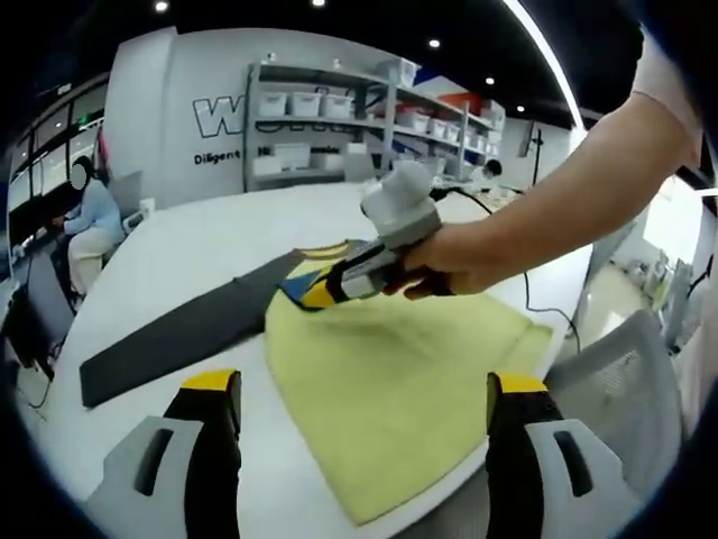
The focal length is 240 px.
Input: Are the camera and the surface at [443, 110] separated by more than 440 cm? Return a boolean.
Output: False
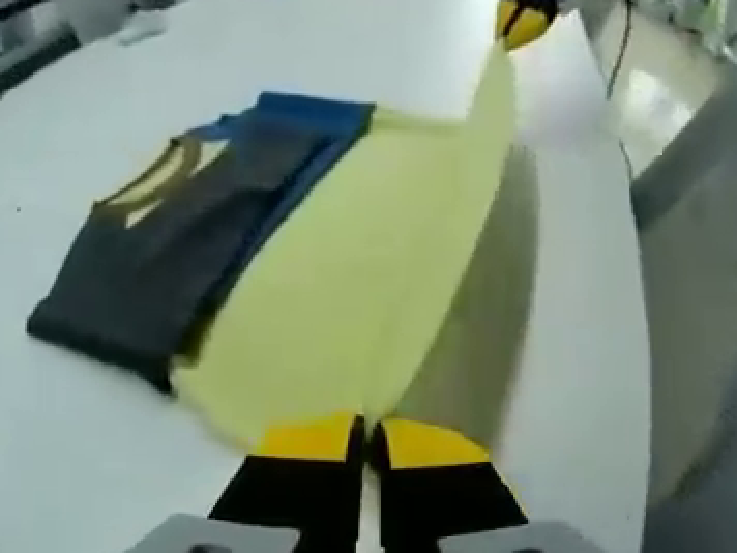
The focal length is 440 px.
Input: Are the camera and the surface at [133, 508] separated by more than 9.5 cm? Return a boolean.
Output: True
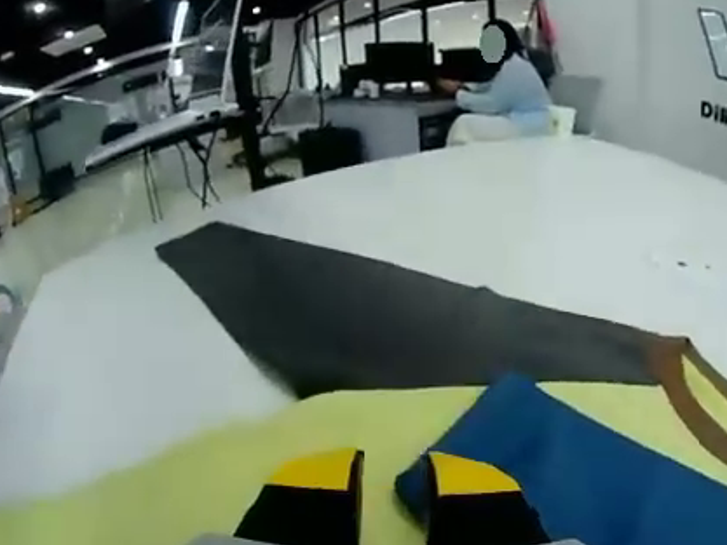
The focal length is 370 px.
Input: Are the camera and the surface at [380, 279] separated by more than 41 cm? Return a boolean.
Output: False
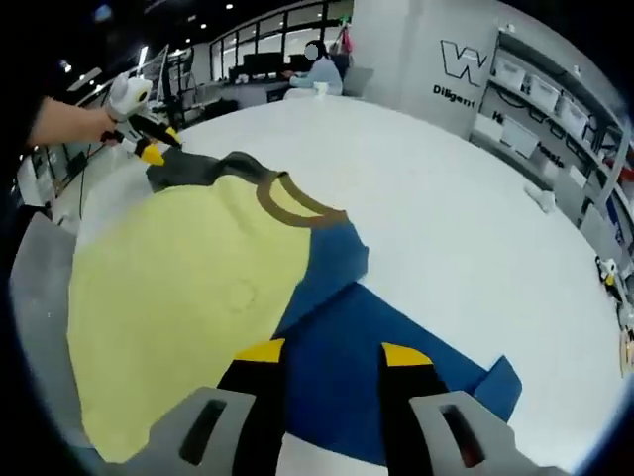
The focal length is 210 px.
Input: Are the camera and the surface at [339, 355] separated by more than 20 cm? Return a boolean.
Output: False
